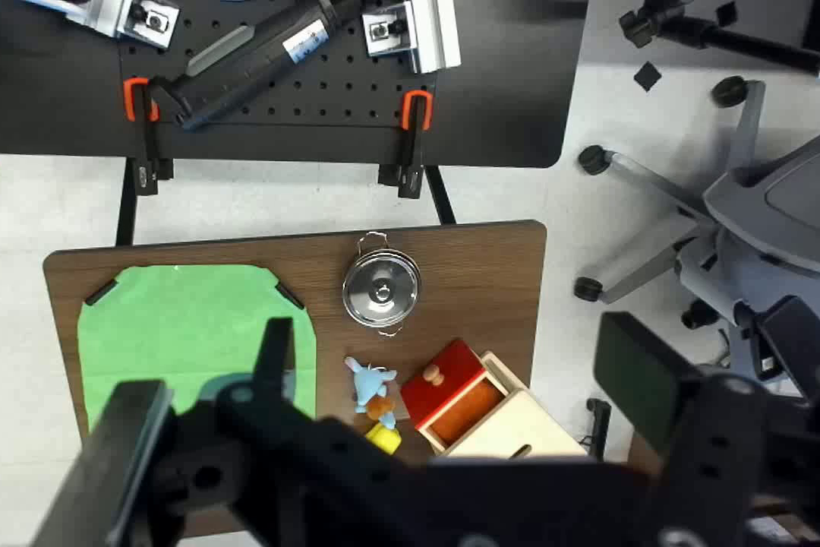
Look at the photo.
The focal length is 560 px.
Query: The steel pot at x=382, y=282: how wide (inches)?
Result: approximately 3.6 inches
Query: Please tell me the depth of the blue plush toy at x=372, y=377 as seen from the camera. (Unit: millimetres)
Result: approximately 721 millimetres
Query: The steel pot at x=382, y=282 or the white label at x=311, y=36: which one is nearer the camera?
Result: the white label
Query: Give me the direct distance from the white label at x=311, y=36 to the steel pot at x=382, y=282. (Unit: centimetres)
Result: approximately 28.3 centimetres
